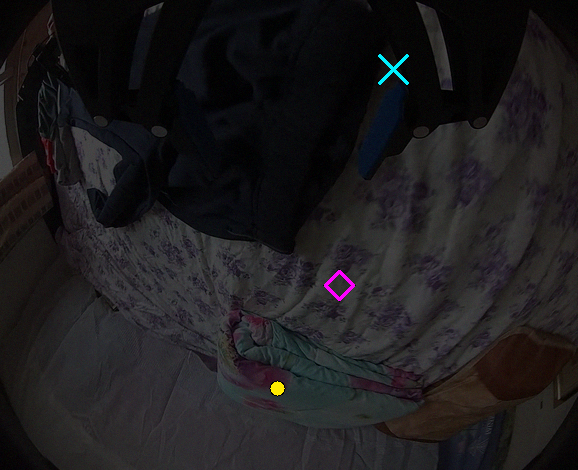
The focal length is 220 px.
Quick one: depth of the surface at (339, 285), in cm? 26.6
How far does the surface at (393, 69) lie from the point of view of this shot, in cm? 11.9
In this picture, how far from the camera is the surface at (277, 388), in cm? 32.3
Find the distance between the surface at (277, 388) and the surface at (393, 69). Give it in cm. 45.6
